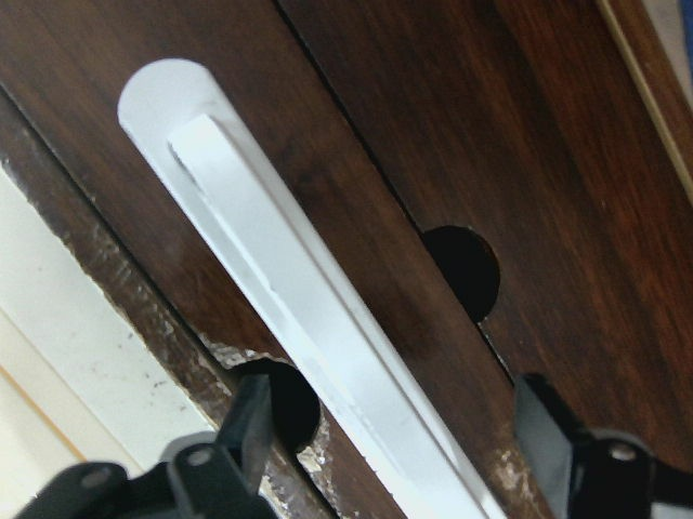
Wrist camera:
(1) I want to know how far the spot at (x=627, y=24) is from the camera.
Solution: 17.7 centimeters
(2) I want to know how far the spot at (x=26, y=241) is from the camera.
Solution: 15.2 centimeters
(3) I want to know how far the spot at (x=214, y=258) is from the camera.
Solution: 15.9 centimeters
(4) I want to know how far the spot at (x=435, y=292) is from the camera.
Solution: 17.7 centimeters
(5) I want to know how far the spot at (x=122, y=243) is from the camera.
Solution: 15.4 centimeters
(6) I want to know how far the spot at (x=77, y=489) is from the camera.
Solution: 9.2 centimeters
